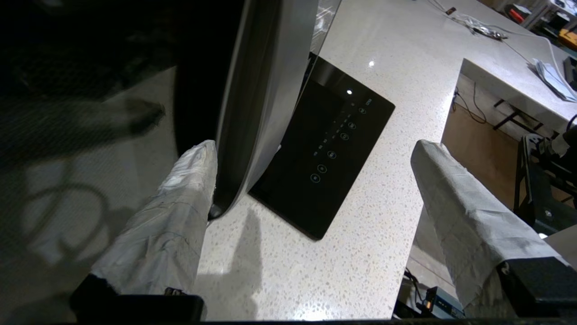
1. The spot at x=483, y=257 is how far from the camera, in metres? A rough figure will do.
0.08 m.
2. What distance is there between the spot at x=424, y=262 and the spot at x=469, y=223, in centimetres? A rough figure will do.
143 cm.
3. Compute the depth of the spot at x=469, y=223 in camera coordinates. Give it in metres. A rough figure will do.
0.09 m.
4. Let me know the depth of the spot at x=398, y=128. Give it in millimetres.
480 mm.
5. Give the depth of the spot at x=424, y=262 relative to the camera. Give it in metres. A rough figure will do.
1.34 m.
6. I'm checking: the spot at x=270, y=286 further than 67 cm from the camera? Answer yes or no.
No.
